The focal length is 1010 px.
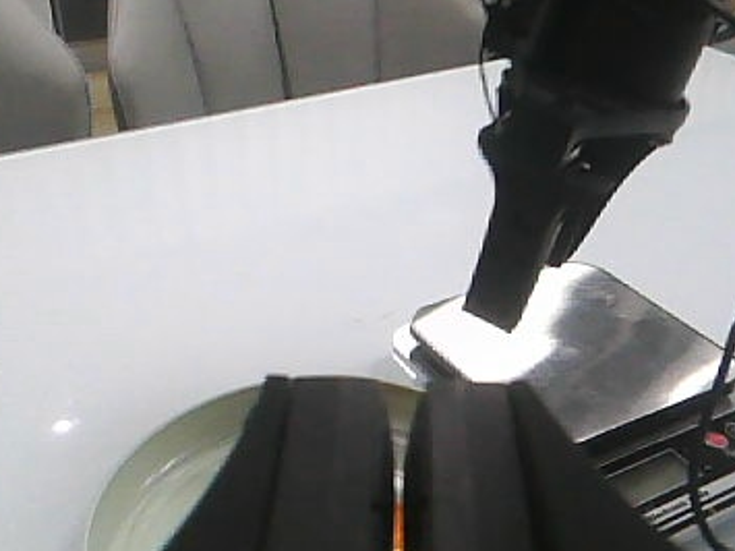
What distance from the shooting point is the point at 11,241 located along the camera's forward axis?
0.752 m

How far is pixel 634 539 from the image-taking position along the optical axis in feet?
0.275

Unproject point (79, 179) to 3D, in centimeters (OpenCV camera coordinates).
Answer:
(-23.7, -8.0, 84.4)

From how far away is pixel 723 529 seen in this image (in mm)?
483

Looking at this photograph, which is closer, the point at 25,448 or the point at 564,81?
the point at 564,81

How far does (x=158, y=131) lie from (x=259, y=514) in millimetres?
873

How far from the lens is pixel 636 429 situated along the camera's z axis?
49.4 cm

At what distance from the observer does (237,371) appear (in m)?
0.601

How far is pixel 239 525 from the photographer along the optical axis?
0.088 m

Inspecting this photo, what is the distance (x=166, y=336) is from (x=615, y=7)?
0.393 metres

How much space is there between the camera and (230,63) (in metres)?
1.257

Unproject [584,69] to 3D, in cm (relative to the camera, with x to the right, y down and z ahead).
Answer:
(7.3, -6.9, 33.4)

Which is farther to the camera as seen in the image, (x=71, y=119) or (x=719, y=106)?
(x=71, y=119)

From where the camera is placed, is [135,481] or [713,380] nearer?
[135,481]

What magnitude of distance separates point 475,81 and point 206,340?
0.517 meters

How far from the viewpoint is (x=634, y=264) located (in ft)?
2.313

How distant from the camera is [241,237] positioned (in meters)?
0.748

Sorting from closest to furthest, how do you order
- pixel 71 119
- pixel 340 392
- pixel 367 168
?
pixel 340 392, pixel 367 168, pixel 71 119

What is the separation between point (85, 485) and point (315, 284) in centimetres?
22.2

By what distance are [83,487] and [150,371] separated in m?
0.101

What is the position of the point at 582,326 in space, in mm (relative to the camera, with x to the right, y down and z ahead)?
(120, 28, 563)

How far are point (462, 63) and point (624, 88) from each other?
0.960m

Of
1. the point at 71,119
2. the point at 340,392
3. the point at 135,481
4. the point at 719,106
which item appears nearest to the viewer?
the point at 340,392
